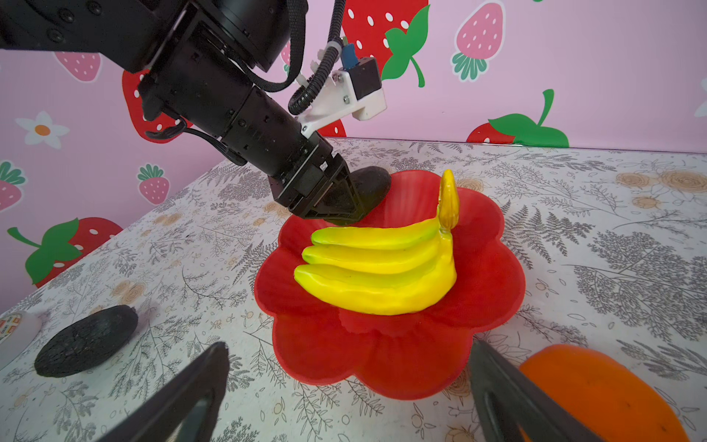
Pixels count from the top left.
what's the real distance pixel (393, 118) to the orange at pixel (604, 394)
In cm, please.
49.7 centimetres
Where in the image do you see the red scalloped fruit bowl, and how far from the camera (in cm)?
(382, 355), 19.8 centimetres
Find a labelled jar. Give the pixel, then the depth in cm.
not found
